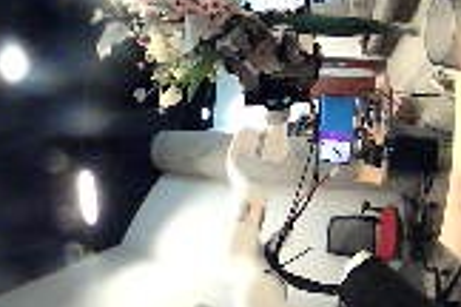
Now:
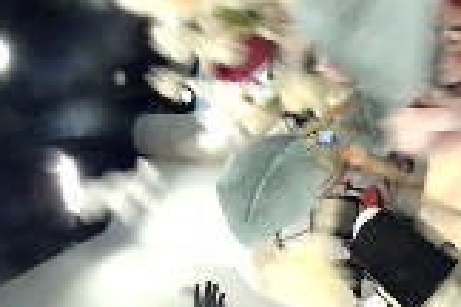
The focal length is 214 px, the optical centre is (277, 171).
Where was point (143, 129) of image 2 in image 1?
[162, 145]
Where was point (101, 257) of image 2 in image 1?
[113, 268]
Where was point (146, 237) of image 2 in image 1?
[161, 251]
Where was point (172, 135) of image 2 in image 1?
[191, 152]
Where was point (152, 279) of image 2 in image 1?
[165, 294]
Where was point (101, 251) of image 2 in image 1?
[114, 262]
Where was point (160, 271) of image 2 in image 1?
[174, 286]
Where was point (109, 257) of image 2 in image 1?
[122, 268]
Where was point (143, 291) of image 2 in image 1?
[156, 304]
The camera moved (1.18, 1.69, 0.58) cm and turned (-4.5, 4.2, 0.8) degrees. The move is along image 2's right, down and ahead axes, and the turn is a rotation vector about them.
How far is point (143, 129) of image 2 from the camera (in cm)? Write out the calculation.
Match in image 1: (162, 145)
Lens distortion: too large to triangulate
Depth by eye: about 279.6 cm
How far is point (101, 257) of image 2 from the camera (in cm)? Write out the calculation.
Match in image 1: (113, 268)
Lens distortion: too large to triangulate
Depth by eye: about 189.1 cm
